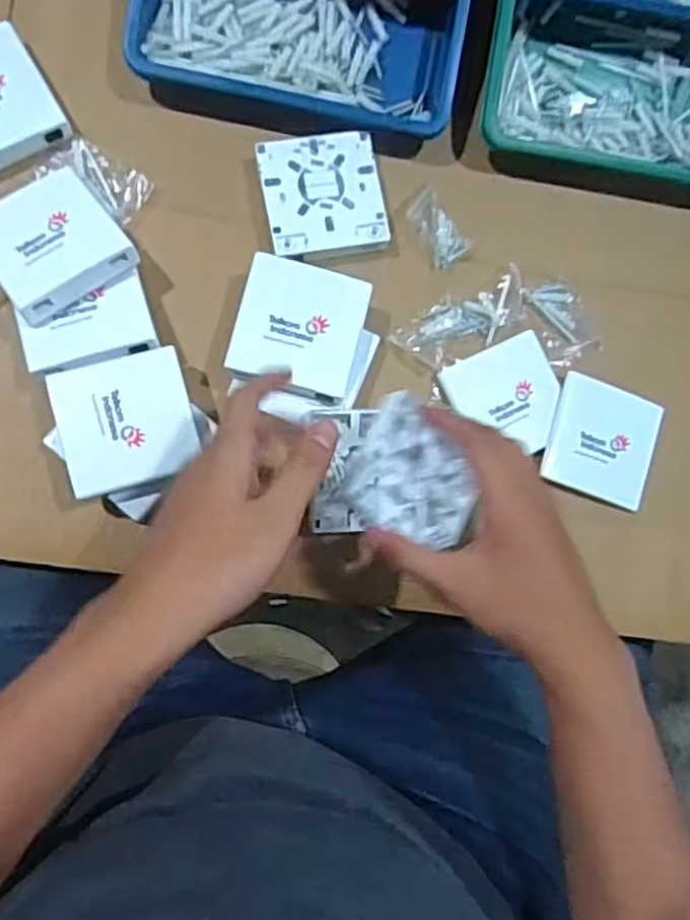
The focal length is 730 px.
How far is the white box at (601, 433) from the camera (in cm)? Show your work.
Endpoints: (617, 387), (587, 497)
Actual span ~ 8.7 cm
Apparent span = sqrt((617 - 587)**2 + (497 - 387)**2) = 114 px
Depth = focal length * actual span / apparent span = 730 * 8.7 / 114 = 55.7 cm
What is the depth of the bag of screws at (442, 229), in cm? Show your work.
Endpoints: (412, 199), (458, 262)
Actual span ~ 5.9 cm
Apparent span = sqrt((458 - 412)**2 + (262 - 199)**2) = 78 px
Depth = focal length * actual span / apparent span = 730 * 5.9 / 78 = 55.2 cm
